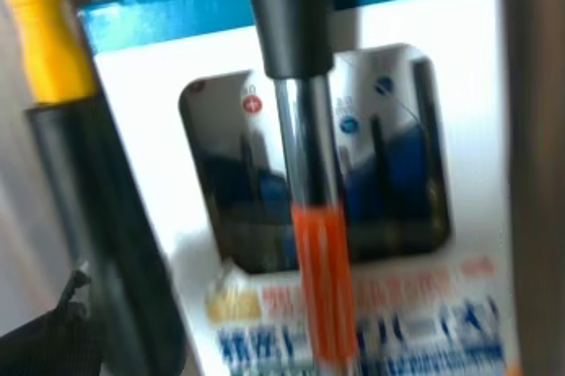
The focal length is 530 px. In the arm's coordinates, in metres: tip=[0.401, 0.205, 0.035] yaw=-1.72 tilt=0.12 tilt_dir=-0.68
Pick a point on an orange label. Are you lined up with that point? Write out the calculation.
Orange label: pixel (321, 235)
Going straight down, the gripper lands at: (343, 323)
Error right in the image ≈ -0.005 m
Error up in the image ≈ 0.019 m
Image right, in the arm's axes = (cos(yaw), sin(yaw)) = (cos(-1.72), sin(-1.72)) = (-0.149, -0.989)
Image up, in the arm's axes = (-sin(yaw), cos(yaw)) = (0.989, -0.149)
Move = error right × image right + error up × image up = -0.005 × (-0.149, -0.989) + 0.019 × (0.989, -0.149) = (0.020, 0.002) m
Target = tip + move = (0.401, 0.205) + (0.020, 0.002) = (0.421, 0.207) m
Distance to move = √(0.020² + 0.002²) = 0.02010 m
Lined up (within 0.02 m)? 0.02010 ≥ 0.02, so no
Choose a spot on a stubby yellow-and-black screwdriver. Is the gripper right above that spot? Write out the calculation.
Stubby yellow-and-black screwdriver: pixel (111, 238)
Going straight down, the gripper lands at: (343, 323)
Error right in the image ≈ -0.053 m
Error up in the image ≈ 0.006 m
Image right, in the arm's axes = (cos(yaw), sin(yaw)) = (cos(-1.72), sin(-1.72)) = (-0.149, -0.989)
Image up, in the arm's axes = (-sin(yaw), cos(yaw)) = (0.989, -0.149)
Move = error right × image right + error up × image up = -0.053 × (-0.149, -0.989) + 0.006 × (0.989, -0.149) = (0.014, 0.052) m
Target = tip + move = (0.401, 0.205) + (0.014, 0.052) = (0.415, 0.257) m
Distance to move = √(0.014² + 0.052²) = 0.054 m
Lined up (within 0.02 m)? 0.054 ≥ 0.02, so no
